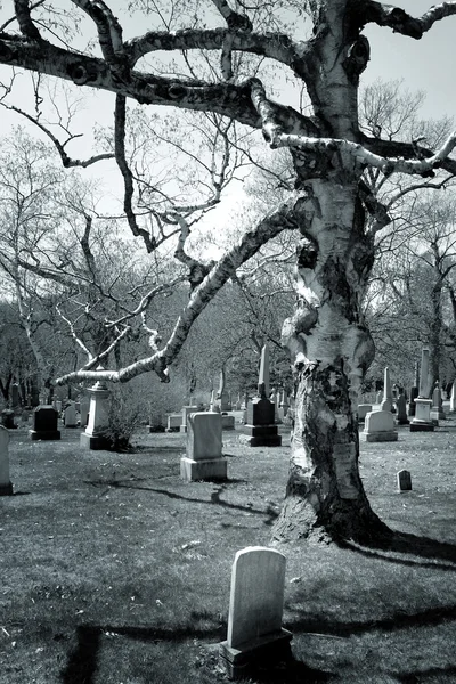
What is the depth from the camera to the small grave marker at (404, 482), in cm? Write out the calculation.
Edge pixels: (403, 469), (405, 491)
Physical size across the view ≈ 38.0 cm
Apparent size = √((405 - 403)² + (491 - 469)²) = 22 px
Focal length ≈ 540 px
Distance = focal length · physical size / apparent size = 540 · 38.0 / 22 = 932.7 cm
